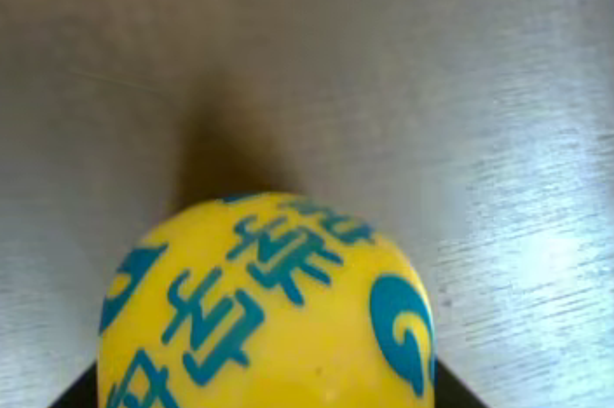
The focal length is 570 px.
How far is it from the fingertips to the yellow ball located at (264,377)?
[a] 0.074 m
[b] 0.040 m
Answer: b
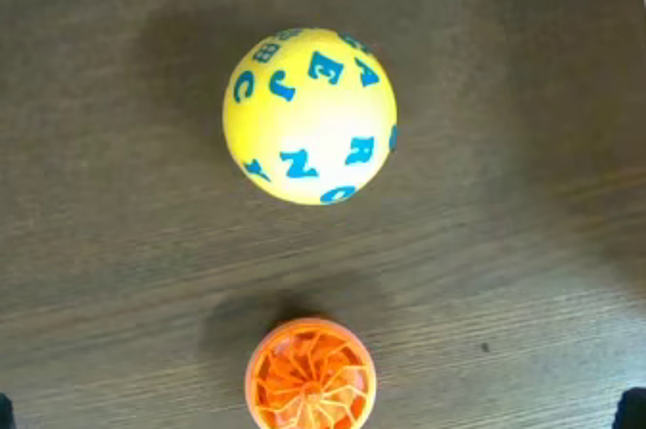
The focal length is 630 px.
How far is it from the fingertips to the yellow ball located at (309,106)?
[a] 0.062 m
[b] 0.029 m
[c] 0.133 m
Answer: c
